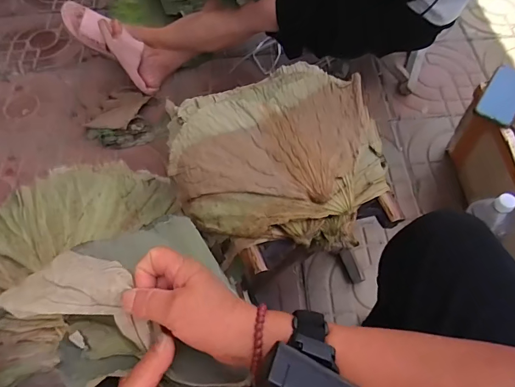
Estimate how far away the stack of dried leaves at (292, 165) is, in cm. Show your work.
Opposite edges: (167, 165), (386, 165)
Real size ≈ 36.5 cm
Apparent size = 386 − 167 = 219 px
Focal length ≈ 390 px
Depth = focal length × real size / apparent size = 390 × 36.5 / 219 = 65.0 cm
